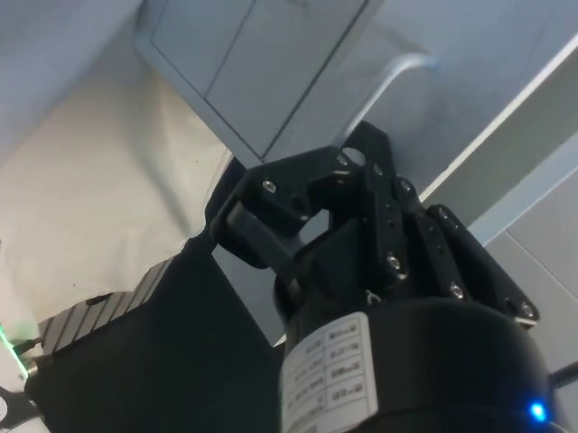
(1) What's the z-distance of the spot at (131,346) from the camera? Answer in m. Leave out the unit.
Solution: 1.103
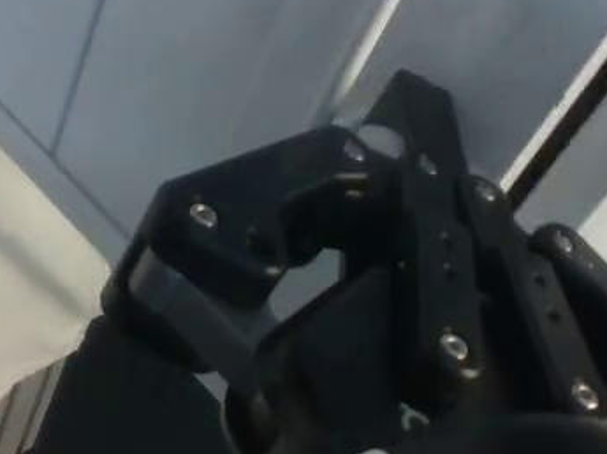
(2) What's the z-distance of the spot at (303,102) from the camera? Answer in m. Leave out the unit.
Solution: 0.311
